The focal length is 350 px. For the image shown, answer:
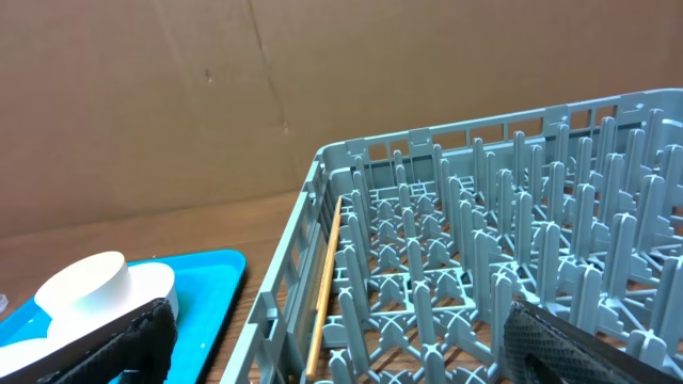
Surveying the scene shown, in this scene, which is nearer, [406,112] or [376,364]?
[376,364]

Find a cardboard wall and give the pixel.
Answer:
(215, 107)

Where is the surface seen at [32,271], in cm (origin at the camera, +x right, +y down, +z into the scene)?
(-51.1, 13.5, 57.2)

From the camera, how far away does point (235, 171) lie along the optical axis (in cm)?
63.7

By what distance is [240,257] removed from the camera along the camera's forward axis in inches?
17.53

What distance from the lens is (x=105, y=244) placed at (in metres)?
0.609

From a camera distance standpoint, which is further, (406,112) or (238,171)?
(238,171)

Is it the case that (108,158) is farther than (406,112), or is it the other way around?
(108,158)

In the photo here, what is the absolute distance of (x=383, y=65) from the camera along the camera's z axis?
539mm

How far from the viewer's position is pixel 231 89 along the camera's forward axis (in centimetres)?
56.9

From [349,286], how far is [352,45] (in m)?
0.362

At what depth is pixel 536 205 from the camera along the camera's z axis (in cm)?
41.9

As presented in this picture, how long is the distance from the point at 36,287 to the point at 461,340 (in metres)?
0.607

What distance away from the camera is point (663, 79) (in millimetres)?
523

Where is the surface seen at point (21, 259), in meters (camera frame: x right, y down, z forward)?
(-0.578, 0.126, 0.626)

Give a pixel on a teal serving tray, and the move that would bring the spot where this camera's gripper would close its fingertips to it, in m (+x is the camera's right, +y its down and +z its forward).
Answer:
[204, 288], offset (-0.166, 0.086, 0.332)

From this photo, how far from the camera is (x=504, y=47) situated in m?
0.518

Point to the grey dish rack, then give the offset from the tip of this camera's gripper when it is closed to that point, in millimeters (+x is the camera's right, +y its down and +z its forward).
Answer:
(480,268), offset (119, 30, 193)

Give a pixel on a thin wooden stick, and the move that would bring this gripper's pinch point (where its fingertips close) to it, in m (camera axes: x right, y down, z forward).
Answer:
[326, 278], offset (-0.013, 0.057, 0.264)

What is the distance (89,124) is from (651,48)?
0.918 metres

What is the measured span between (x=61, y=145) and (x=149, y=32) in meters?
0.292
